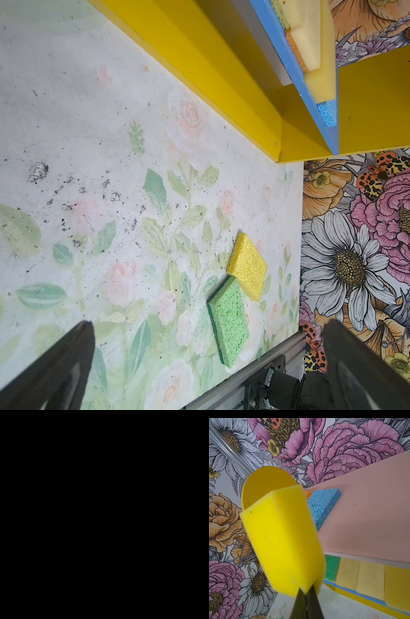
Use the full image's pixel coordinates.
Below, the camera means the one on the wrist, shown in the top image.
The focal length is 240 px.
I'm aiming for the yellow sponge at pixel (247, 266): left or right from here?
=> Right.
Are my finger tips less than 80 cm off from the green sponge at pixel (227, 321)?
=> Yes.
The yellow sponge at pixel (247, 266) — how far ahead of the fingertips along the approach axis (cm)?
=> About 27.8 cm.
